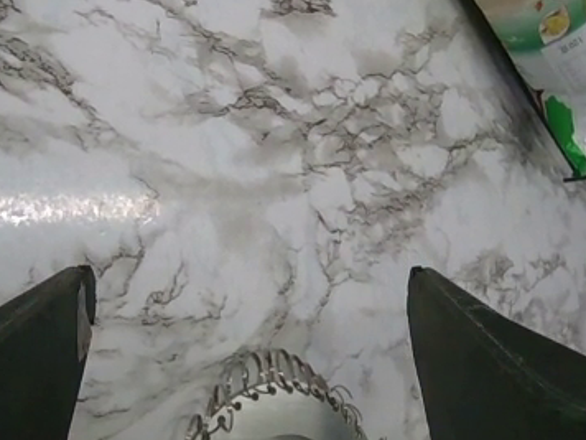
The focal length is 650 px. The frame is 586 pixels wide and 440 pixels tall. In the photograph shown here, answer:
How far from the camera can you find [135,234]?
0.942 feet

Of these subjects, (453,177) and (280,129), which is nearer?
(280,129)

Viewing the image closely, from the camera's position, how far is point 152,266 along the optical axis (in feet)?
0.962

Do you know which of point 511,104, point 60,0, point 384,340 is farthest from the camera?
point 511,104

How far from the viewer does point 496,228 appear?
1.902 ft

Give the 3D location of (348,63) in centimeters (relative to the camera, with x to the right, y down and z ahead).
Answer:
(3.6, -10.3, 42.4)

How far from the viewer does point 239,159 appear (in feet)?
1.119

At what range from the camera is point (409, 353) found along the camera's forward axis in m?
0.453

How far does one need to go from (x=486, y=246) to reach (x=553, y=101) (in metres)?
0.148

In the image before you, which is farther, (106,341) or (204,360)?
(204,360)

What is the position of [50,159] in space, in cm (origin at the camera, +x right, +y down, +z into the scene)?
(-9.8, -2.5, 25.8)

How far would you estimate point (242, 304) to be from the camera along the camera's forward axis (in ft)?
1.098

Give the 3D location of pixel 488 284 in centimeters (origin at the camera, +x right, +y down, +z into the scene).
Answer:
(16.6, 5.4, 55.6)

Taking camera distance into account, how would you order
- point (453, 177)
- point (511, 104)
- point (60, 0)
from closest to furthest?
point (60, 0)
point (453, 177)
point (511, 104)

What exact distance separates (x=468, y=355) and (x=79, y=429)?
0.670 ft

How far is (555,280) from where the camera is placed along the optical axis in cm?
68.0

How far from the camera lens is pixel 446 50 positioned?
53.5 cm

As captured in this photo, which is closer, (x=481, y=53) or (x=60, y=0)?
(x=60, y=0)

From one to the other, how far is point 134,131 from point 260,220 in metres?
0.090

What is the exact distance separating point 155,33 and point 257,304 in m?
0.147

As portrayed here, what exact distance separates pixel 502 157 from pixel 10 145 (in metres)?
0.470

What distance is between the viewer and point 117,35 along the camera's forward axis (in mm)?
287
